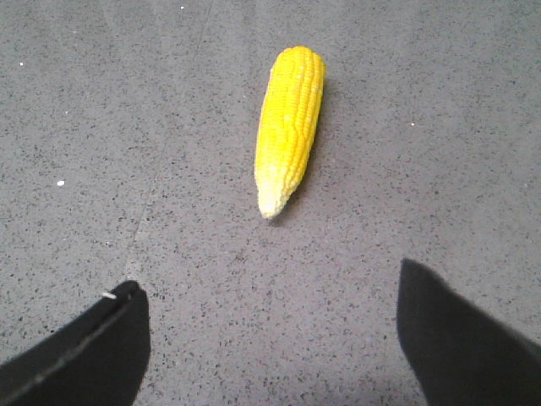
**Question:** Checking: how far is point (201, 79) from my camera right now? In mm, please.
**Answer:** 442 mm

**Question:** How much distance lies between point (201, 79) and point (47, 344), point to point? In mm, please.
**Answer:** 392 mm

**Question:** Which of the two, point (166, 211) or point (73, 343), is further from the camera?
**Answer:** point (166, 211)

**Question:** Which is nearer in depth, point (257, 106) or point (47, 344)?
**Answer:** point (47, 344)

